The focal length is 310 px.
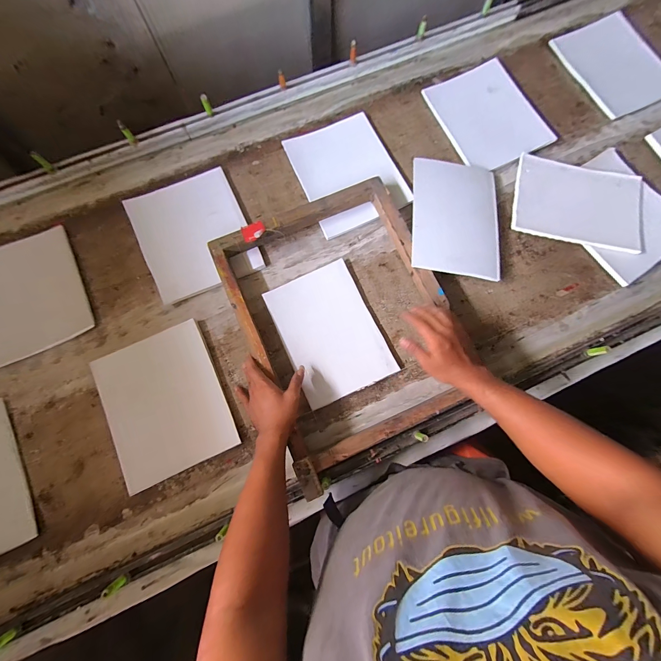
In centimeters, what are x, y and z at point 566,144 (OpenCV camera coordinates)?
(55.3, -43.6, 72.1)

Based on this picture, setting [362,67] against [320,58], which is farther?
[320,58]

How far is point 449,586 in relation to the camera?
0.267 metres

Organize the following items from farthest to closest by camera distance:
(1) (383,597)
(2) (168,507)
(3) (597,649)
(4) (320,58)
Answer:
1. (4) (320,58)
2. (2) (168,507)
3. (1) (383,597)
4. (3) (597,649)

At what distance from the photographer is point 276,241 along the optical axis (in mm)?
691

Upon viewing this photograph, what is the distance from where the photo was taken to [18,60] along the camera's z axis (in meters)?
0.761

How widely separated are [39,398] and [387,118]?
0.975 m

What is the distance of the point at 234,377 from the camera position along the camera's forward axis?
2.047 feet

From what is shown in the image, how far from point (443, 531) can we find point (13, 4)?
1313mm

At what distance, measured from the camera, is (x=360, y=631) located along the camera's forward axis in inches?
10.09

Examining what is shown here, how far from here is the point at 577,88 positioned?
2.429 ft

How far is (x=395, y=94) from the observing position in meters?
0.765

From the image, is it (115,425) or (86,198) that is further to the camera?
(86,198)

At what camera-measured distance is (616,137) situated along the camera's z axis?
70.4 cm

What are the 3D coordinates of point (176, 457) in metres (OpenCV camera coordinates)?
(-0.292, 0.241, 0.581)

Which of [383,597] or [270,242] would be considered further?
[270,242]

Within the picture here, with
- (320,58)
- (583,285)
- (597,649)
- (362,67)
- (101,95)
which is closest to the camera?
(597,649)

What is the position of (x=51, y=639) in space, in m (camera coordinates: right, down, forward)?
(-0.474, 0.525, 0.522)

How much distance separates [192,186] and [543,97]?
0.860 meters

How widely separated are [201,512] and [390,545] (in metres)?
0.404

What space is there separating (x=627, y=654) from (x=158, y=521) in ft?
2.114

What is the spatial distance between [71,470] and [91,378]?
172mm

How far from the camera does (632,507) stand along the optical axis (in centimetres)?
30.8
